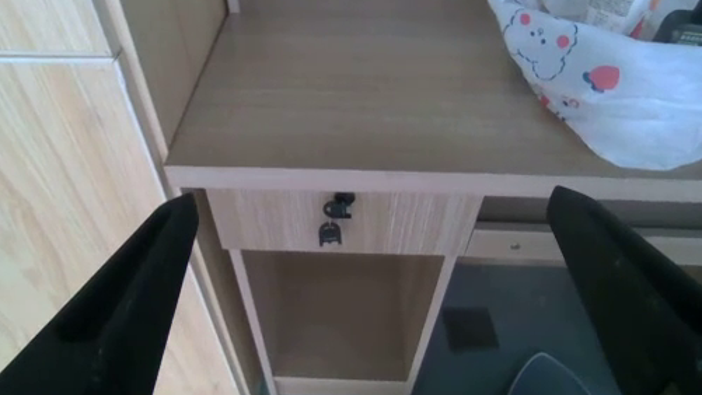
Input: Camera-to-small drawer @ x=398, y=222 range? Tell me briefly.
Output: It's 0.513 m away.
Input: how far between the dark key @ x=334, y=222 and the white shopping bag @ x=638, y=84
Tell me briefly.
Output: Roughly 0.312 m in a straight line.
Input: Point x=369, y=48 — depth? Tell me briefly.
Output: Around 0.603 m.
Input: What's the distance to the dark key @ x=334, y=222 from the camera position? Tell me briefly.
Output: Roughly 0.504 m from the viewpoint.
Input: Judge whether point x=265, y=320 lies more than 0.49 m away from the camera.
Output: yes
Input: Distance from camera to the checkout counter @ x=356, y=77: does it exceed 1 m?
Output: no
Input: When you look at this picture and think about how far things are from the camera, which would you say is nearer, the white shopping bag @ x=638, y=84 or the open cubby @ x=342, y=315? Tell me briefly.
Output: The white shopping bag is nearer the lens.
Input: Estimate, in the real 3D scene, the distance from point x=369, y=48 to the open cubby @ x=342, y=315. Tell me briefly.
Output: Roughly 0.581 m in a straight line.
